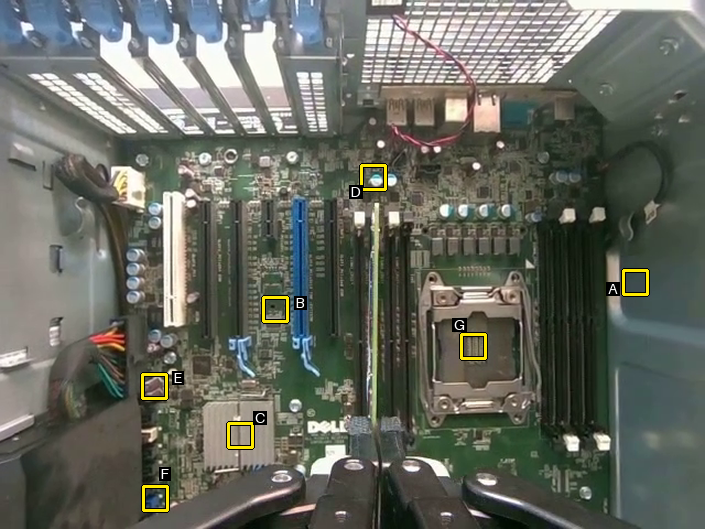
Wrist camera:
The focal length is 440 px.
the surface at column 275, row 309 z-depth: 0.29 metres
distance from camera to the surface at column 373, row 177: 0.29 metres
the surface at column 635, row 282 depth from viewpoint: 0.27 metres
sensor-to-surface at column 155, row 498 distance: 0.28 metres
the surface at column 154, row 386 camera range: 0.28 metres
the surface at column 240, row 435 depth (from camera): 0.28 metres
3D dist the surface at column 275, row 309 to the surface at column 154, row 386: 0.09 metres
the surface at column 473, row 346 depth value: 0.29 metres
